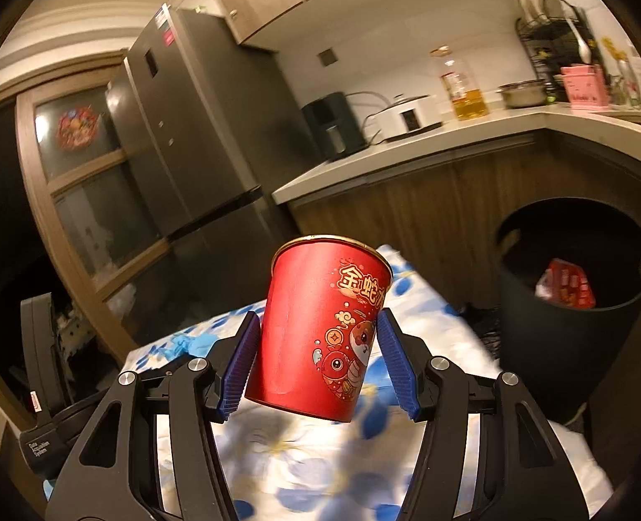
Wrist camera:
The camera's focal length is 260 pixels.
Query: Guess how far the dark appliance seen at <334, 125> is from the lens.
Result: The dark appliance seen at <334, 125> sits about 978mm away.
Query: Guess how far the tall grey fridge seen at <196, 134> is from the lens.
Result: The tall grey fridge seen at <196, 134> sits about 743mm away.
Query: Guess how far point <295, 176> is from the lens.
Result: Point <295, 176> sits about 1059mm away.
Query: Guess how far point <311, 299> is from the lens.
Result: Point <311, 299> sits about 104mm away.
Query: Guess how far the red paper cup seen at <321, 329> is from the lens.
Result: The red paper cup seen at <321, 329> sits about 97mm away.
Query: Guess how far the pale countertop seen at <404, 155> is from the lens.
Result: The pale countertop seen at <404, 155> sits about 675mm away.
